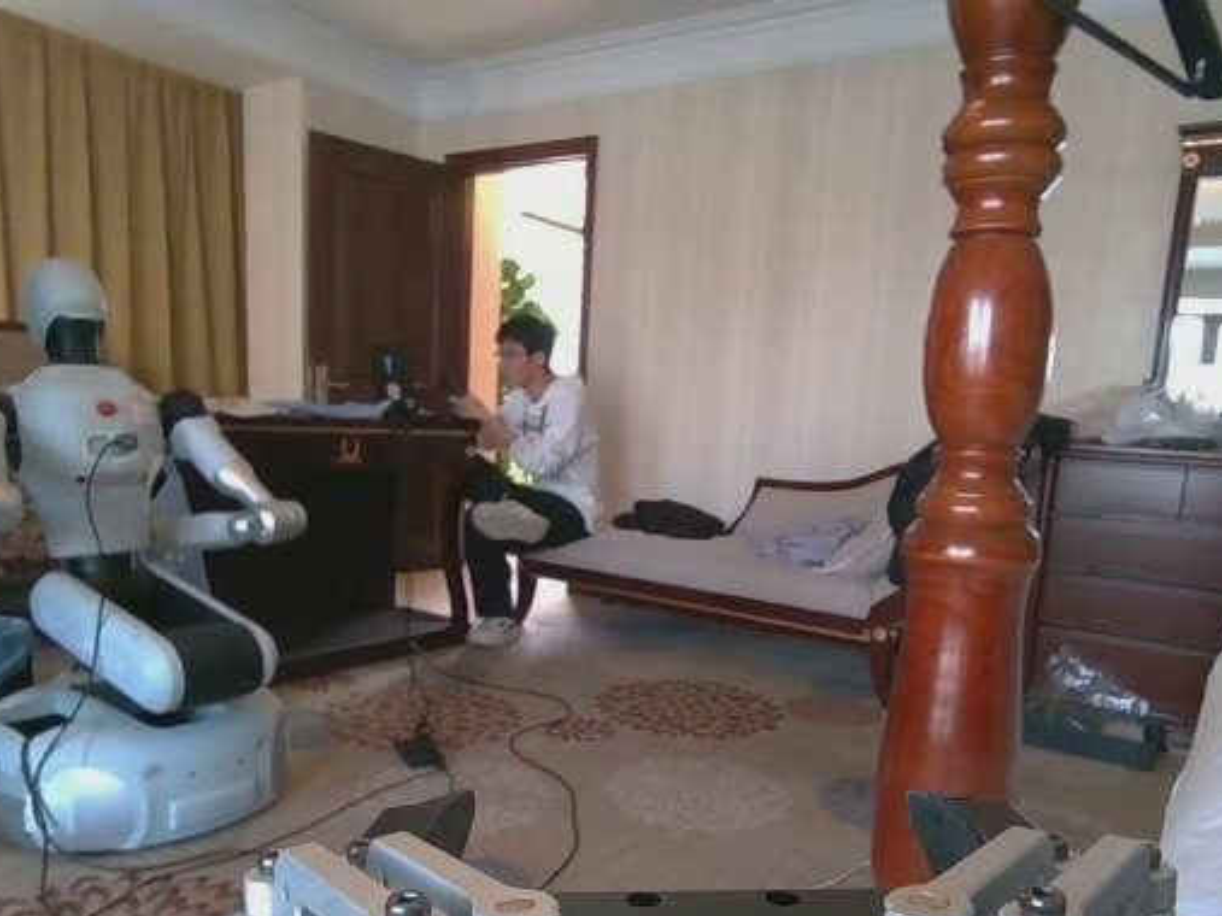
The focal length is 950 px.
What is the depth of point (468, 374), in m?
4.963
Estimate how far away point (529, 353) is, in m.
3.426
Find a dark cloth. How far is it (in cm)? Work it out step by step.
Position in the image: (656, 517)
Opposite edges: (632, 511), (727, 529)
Span in pixels = sqrt((727 - 632)**2 + (529 - 511)**2) = 97 px
True span ~ 41.7 cm
Distance = focal length * true span / span in pixels = 950 * 41.7 / 97 = 408.4 cm
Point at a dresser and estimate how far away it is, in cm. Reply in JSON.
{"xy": [1160, 536], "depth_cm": 283.9}
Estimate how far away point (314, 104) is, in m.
4.267
